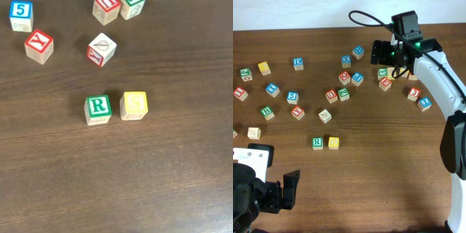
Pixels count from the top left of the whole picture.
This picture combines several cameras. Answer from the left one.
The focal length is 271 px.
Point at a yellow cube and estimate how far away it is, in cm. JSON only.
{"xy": [134, 105], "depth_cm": 36.4}
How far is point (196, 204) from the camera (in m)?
0.367
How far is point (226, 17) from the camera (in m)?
0.458
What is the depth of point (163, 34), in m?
0.436
